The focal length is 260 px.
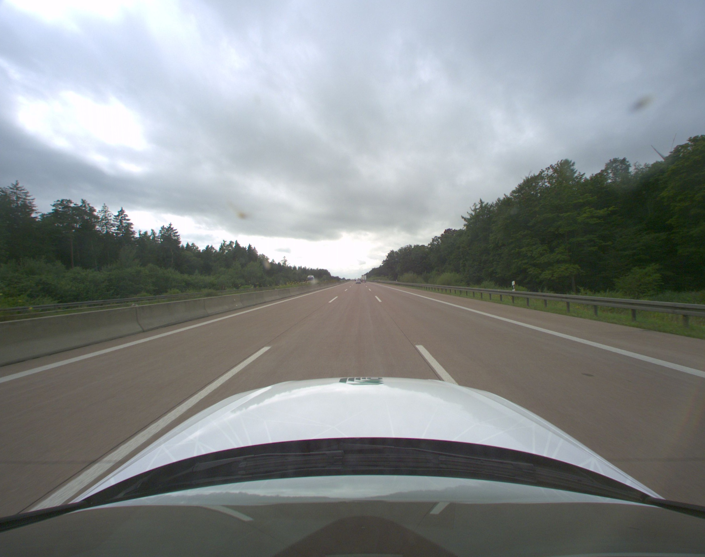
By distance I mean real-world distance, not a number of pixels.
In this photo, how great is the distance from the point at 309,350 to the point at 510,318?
777 cm

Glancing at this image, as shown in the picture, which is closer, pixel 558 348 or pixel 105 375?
pixel 105 375

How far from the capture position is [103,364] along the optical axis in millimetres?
4901

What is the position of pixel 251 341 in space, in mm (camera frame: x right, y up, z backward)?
(-2684, -1616, -6667)

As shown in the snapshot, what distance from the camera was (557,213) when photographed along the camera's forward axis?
40.2m

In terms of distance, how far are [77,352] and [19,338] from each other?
36.3 inches

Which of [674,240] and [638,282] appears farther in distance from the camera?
[674,240]

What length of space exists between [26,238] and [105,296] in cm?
3494

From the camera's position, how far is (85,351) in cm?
597

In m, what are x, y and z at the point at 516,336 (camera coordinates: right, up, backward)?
(4.08, -1.49, -6.74)

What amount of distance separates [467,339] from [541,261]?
41919 millimetres

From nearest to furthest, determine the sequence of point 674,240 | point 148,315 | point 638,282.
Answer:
point 148,315
point 638,282
point 674,240

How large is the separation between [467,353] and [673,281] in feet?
174

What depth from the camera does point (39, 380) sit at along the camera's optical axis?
4234 millimetres

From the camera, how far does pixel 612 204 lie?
4452 centimetres

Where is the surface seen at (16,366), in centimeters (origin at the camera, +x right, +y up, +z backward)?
(-642, -167, -496)

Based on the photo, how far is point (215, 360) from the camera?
16.7 ft

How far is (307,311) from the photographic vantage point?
1271 cm

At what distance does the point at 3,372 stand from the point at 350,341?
622 centimetres

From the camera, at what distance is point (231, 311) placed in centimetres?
1350

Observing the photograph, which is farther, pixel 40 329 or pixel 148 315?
pixel 148 315

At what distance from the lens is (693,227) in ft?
113

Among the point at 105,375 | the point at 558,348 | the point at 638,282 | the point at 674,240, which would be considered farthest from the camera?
the point at 674,240
